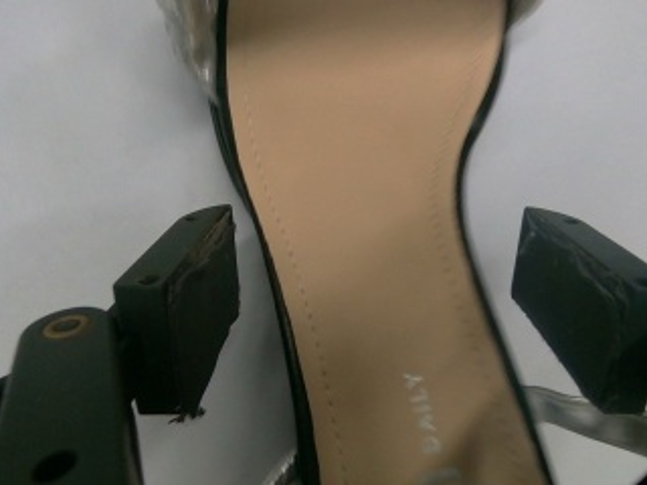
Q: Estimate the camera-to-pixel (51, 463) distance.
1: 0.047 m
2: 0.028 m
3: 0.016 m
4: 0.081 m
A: 1
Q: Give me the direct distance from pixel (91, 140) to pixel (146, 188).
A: 0.019 m.
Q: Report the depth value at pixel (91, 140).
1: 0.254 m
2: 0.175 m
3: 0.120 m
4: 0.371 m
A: 3
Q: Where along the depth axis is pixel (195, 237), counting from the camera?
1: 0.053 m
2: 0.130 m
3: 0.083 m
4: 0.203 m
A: 3
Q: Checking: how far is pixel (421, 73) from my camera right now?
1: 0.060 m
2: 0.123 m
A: 2
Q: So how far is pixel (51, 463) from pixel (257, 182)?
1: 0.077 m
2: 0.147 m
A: 1
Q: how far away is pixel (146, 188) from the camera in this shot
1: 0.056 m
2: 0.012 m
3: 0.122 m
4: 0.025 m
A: 3
